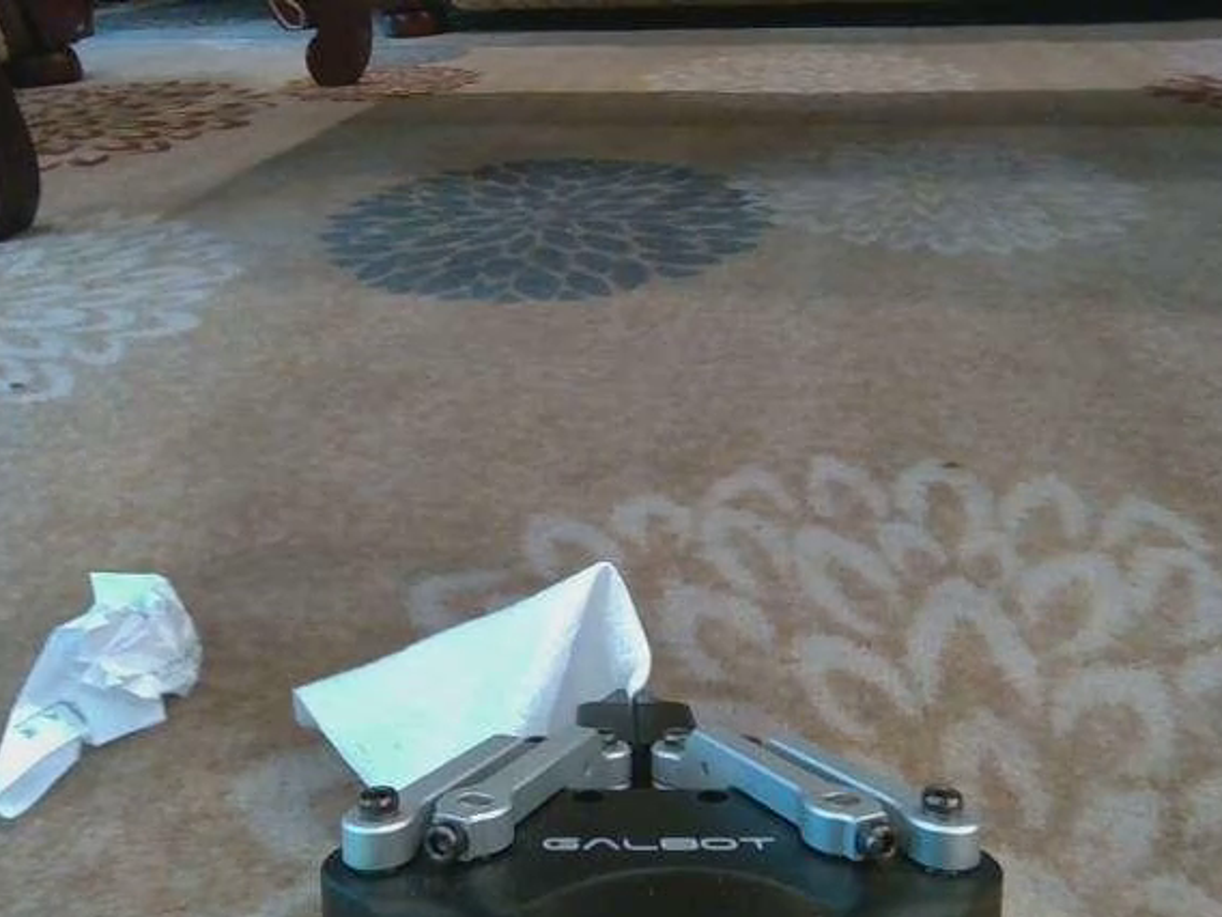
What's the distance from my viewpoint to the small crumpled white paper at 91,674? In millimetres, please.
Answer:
266 mm
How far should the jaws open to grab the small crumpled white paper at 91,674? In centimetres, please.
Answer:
4.0 cm
